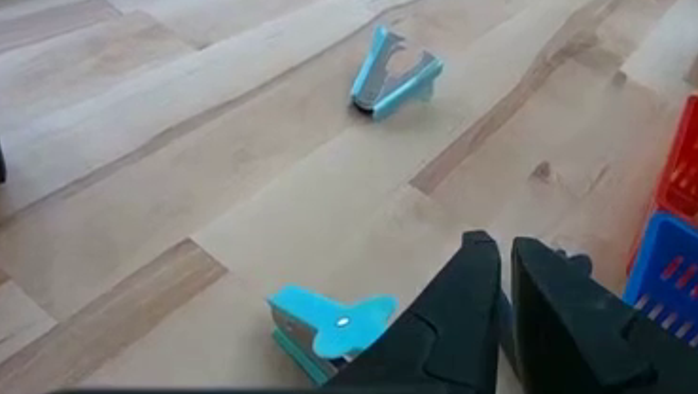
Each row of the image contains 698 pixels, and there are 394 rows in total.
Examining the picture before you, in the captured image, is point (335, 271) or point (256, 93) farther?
point (256, 93)

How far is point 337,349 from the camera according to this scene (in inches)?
8.25

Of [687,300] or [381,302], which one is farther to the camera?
[687,300]

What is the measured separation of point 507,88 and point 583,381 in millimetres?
342

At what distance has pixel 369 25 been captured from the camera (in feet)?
1.34

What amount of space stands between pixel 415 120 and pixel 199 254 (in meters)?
0.14

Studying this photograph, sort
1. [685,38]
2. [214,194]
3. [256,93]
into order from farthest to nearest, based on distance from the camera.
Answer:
[685,38] → [256,93] → [214,194]

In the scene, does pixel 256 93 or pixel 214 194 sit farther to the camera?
pixel 256 93

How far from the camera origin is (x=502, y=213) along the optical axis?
0.31 m

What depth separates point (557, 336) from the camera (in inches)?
2.93

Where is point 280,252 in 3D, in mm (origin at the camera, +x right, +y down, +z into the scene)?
(-28, 24, 279)

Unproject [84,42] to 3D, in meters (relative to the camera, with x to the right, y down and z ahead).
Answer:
(-0.139, -0.083, 0.347)

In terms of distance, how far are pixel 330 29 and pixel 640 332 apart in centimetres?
35.5

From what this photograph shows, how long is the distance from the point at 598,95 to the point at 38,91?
332mm

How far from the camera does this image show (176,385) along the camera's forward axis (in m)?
0.24

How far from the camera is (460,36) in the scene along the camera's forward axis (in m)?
0.42

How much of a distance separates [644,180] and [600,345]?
330 millimetres

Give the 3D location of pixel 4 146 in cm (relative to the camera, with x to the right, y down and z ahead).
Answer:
(-14.9, -2.3, 29.4)

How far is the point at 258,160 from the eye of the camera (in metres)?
0.31

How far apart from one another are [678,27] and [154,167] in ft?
1.55

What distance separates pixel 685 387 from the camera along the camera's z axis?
0.06 m

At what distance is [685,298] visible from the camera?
0.844 feet

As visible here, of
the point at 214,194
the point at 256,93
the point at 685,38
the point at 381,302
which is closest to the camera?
the point at 381,302
